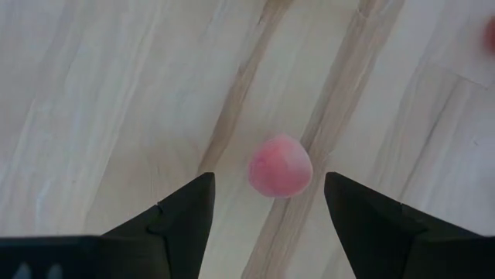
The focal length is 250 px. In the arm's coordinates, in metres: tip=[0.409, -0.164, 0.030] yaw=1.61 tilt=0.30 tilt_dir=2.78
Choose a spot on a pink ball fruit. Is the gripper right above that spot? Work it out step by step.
Pink ball fruit: at (281, 167)
Spot straight below the gripper: (267, 179)
Gap right in the image ≈ 0.006 m
Gap up in the image ≈ 0.006 m
Image right, in the arm's axes = (cos(yaw), sin(yaw)) = (cos(1.61), sin(1.61)) = (-0.039, 0.999)
Image up, in the arm's axes = (-sin(yaw), cos(yaw)) = (-0.999, -0.039)
Move = gap right * image right + gap up * image up = 0.006 * (-0.039, 0.999) + 0.006 * (-0.999, -0.039) = (-0.006, 0.006) m
New position = tip + move = (0.409, -0.164) + (-0.006, 0.006) = (0.403, -0.158) m
Length of the move = sqrt((-0.006)^2 + 0.006^2) = 0.008 m
Lined up (within 0.02 m)? 0.008 < 0.02, so yes
